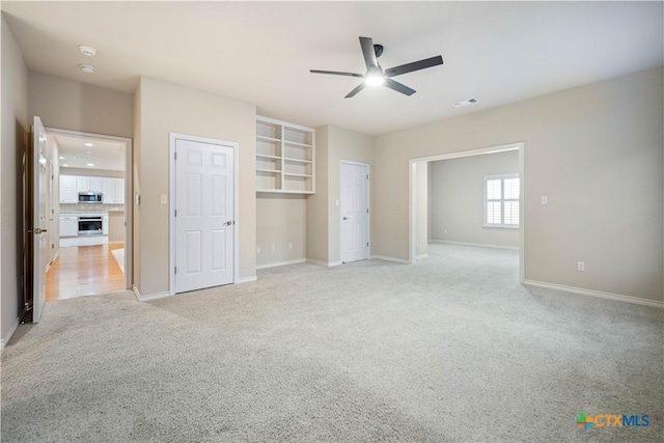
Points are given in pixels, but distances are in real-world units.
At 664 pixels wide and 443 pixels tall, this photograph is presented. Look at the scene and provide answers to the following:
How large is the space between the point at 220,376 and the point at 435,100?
4516mm

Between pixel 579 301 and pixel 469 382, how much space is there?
9.15 ft

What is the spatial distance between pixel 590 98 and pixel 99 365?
611cm

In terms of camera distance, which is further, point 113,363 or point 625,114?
point 625,114

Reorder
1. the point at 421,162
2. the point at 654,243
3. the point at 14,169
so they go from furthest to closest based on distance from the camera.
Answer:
1. the point at 421,162
2. the point at 654,243
3. the point at 14,169

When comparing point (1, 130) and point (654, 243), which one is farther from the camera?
point (654, 243)

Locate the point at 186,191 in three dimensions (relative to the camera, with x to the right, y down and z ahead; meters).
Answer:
(-2.01, -0.42, 4.07)

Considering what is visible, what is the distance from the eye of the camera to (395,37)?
2902mm

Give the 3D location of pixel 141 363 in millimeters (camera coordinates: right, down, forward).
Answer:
(-1422, 1061, 2203)

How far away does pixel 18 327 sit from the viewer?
288cm

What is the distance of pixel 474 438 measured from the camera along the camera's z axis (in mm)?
1473

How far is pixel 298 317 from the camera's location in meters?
3.13

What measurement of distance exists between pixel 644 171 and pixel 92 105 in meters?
7.13

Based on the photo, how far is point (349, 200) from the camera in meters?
6.40

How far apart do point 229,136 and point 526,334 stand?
4.42 m

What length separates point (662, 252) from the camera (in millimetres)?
3477

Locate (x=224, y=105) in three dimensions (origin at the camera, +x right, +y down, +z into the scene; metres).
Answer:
(-1.60, -1.73, 4.39)

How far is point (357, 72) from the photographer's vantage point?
3629mm

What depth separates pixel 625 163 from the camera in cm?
371

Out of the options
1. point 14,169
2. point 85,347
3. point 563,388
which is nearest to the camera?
point 563,388

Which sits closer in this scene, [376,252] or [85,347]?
[85,347]

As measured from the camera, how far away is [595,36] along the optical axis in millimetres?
2854

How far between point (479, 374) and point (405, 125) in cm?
493
